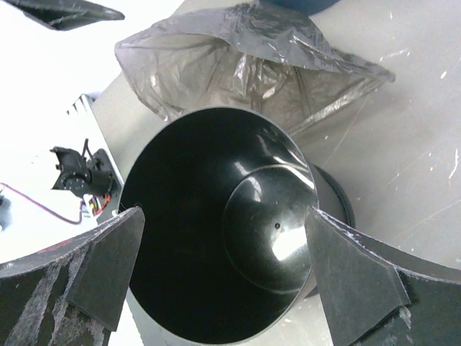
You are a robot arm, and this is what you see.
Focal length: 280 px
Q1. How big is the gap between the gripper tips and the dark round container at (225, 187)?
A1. Distance from the claw tips to the dark round container is estimated at 13.3 in.

